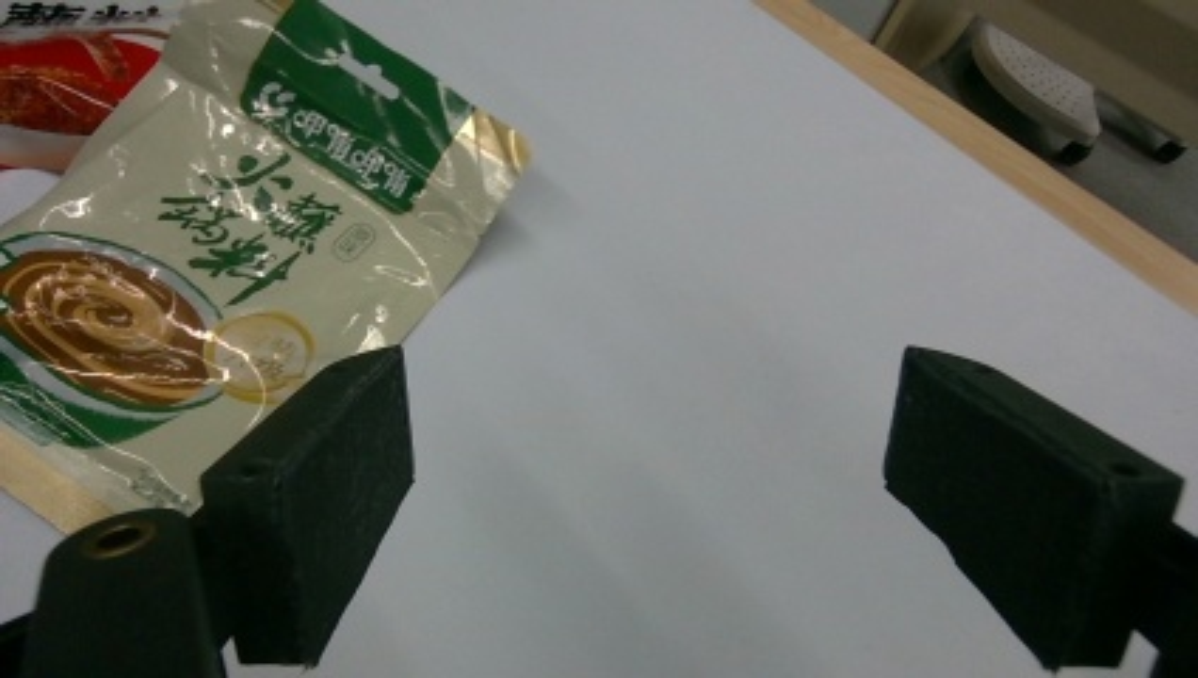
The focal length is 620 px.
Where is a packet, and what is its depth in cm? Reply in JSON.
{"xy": [252, 233], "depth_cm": 19.9}
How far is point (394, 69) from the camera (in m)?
0.217
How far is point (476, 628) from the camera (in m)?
0.162
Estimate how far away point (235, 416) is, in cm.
17.3
